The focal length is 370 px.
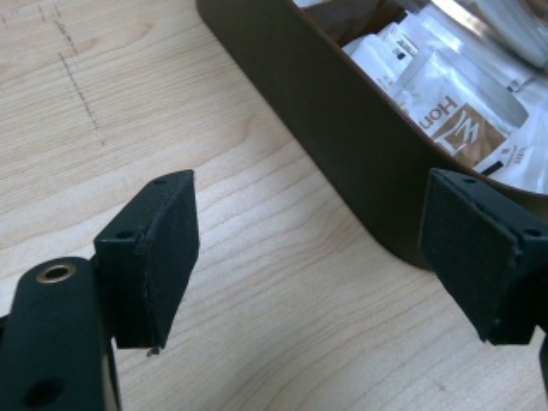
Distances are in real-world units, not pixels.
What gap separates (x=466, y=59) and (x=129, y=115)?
0.15 m

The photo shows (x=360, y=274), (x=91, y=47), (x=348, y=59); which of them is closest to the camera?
(x=348, y=59)

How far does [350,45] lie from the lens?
18.0 cm

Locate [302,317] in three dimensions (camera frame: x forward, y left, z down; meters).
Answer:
(0.142, -0.011, 0.043)

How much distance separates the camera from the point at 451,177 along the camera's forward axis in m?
0.09

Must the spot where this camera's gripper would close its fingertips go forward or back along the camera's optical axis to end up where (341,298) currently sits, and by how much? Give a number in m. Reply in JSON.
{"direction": "forward", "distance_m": 0.035}

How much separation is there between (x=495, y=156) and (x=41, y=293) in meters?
0.15

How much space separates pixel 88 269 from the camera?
0.07 meters

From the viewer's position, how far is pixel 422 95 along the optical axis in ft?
0.47

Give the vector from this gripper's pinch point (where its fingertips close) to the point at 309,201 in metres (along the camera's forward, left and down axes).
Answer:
(0.057, -0.002, -0.004)

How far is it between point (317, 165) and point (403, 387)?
99 mm

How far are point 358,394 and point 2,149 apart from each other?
0.19m

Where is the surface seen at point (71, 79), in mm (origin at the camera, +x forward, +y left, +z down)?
(200, 108, -67)

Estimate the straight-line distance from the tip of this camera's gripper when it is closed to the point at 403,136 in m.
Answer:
0.04

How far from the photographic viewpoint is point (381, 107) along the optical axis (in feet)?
0.39

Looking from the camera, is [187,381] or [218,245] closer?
[187,381]

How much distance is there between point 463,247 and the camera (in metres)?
0.08

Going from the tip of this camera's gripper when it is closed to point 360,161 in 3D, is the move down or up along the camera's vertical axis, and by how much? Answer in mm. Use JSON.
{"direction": "up", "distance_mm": 19}

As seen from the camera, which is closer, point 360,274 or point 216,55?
point 360,274

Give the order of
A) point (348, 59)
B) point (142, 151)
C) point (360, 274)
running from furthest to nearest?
1. point (142, 151)
2. point (360, 274)
3. point (348, 59)

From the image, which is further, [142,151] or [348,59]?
[142,151]

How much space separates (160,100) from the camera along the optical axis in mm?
196

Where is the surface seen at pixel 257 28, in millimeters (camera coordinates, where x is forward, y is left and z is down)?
(171, 7, -82)

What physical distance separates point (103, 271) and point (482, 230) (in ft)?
0.25

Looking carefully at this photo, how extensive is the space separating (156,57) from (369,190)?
0.15 metres

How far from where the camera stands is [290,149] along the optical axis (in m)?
0.18

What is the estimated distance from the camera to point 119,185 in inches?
6.64
